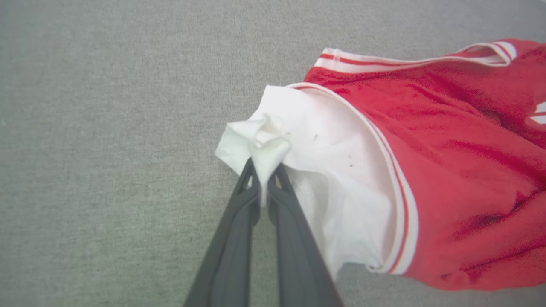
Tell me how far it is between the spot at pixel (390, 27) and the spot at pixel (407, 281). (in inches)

10.1 in.

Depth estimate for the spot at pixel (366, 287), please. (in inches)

5.4 in.

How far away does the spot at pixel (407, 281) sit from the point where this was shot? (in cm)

14.0 cm.

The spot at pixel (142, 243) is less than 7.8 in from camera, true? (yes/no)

Yes.

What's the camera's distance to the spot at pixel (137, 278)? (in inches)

4.8 in.

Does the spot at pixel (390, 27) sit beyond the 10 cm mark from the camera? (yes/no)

Yes.

